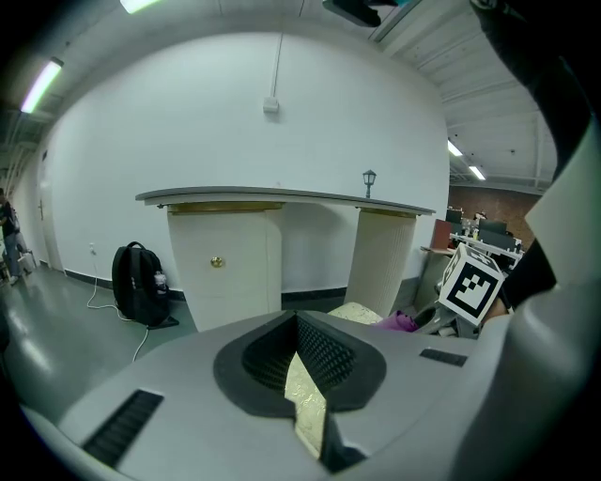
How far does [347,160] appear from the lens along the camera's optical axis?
2.742 feet

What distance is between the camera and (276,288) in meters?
0.510

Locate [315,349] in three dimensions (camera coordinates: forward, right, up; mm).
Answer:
(78, 12, -70)

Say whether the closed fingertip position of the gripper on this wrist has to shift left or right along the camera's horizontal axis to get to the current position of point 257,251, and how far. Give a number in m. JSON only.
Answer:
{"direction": "left", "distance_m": 0.115}

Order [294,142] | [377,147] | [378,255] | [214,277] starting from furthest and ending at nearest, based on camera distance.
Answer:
[377,147] > [294,142] > [378,255] > [214,277]

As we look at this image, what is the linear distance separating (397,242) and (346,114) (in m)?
0.909

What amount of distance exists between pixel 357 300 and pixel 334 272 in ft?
1.166

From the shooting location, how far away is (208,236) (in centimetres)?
29.8

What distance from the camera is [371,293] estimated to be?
633mm

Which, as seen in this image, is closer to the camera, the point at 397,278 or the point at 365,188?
the point at 397,278

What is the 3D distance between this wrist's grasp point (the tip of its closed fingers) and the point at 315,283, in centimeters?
97.3

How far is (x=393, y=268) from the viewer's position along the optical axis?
0.566 metres

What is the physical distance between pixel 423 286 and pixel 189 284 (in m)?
1.951

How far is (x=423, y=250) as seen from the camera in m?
1.092

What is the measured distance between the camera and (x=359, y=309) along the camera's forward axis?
0.389 metres

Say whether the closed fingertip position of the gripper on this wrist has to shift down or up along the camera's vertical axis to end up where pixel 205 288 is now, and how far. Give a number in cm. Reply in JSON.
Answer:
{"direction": "down", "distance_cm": 7.7}

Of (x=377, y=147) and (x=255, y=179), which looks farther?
(x=377, y=147)

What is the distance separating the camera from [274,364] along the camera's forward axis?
7.5 centimetres

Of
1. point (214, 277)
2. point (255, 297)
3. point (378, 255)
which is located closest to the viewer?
point (214, 277)

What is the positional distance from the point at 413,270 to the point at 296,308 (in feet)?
4.147

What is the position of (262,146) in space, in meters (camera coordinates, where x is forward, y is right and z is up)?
(0.726, -0.203, 0.554)

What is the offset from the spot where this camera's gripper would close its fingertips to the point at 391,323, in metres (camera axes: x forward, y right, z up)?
(0.081, 0.149, -0.085)

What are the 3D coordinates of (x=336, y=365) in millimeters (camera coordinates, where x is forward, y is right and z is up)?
(60, 21, -68)

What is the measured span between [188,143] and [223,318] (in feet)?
3.168

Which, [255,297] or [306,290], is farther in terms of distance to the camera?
[306,290]

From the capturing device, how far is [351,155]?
2.730 feet

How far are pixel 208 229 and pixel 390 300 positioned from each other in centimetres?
83.1
